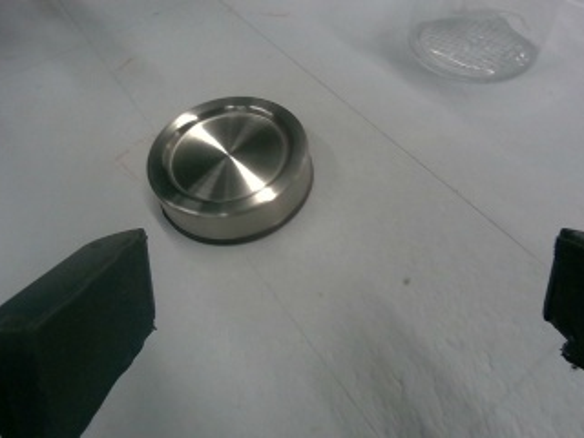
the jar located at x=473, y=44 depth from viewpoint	23.1 centimetres
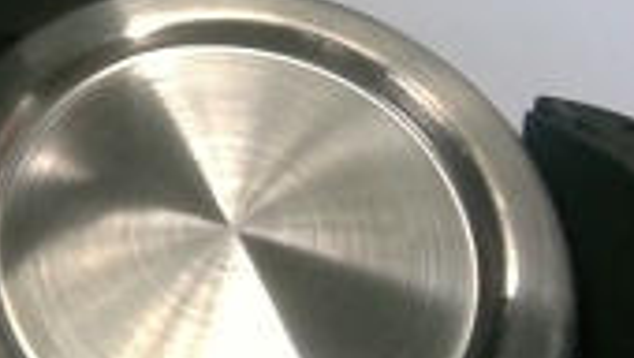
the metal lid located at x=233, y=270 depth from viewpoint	7.8 centimetres
